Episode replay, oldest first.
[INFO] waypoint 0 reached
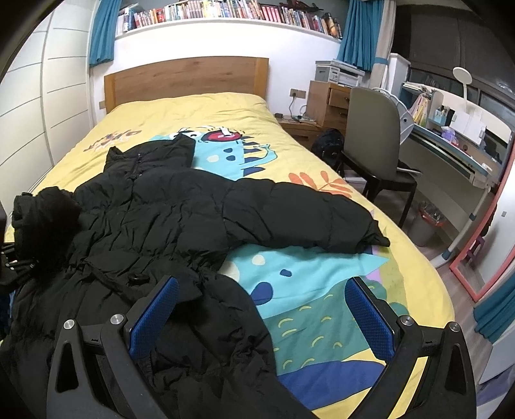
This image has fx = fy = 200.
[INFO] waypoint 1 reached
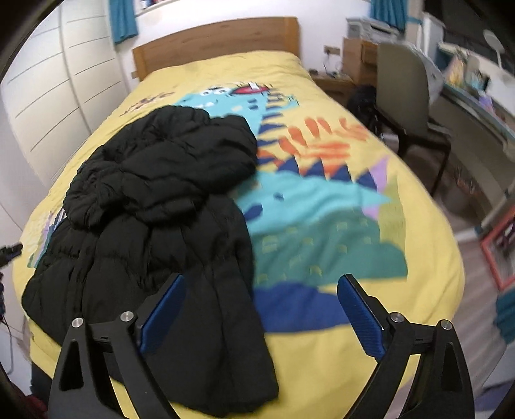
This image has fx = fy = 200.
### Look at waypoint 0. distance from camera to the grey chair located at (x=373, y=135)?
83.2 cm

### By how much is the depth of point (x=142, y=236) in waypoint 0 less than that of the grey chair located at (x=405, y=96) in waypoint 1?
31.3 cm

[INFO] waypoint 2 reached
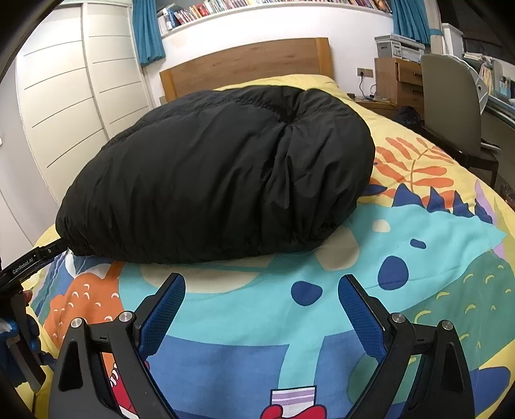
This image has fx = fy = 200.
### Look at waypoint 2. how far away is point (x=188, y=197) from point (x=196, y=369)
15.6 cm

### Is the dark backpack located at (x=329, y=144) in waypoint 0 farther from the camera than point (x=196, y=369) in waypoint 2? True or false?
True

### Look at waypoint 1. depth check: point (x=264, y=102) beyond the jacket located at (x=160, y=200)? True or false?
True

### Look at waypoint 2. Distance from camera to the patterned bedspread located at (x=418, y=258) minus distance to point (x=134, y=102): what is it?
-115.0 cm

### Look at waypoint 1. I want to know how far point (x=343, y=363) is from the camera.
17.7 cm

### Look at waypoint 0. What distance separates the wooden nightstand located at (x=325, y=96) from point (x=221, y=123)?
103.7 cm

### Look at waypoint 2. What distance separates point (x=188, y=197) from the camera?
16.5 cm

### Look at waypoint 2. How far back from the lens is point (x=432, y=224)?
18.4 cm

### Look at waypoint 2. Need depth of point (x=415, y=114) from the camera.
106.7 cm

